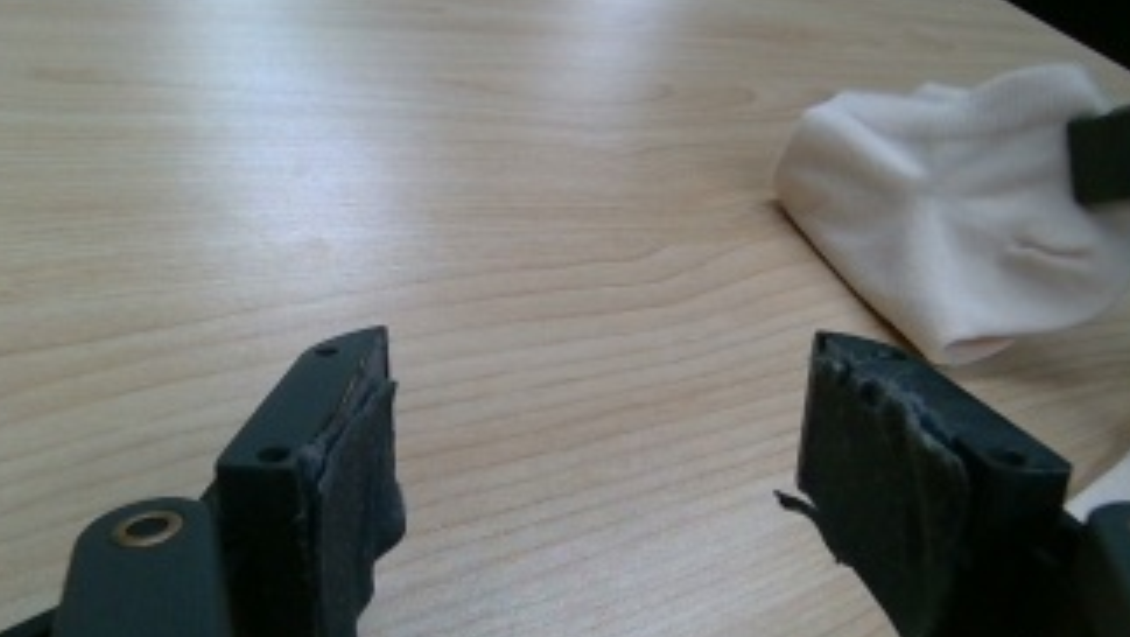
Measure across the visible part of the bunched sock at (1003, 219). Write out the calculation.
True span ≈ 8.2 cm
Opposite edges: (894, 94), (1087, 316)
Span in the image = √((1087 - 894)² + (316 - 94)²) = 294 px
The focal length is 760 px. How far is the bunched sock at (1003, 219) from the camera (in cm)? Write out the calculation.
Distance = focal length · true span / span in the image = 760 · 8.2 / 294 = 21.2 cm
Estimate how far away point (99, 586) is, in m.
0.059
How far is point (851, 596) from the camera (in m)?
0.144
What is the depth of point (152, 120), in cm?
19.7
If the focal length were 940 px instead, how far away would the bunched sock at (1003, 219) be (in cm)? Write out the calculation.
Distance = focal length · true span / span in the image = 940 · 8.2 / 294 = 26.2 cm
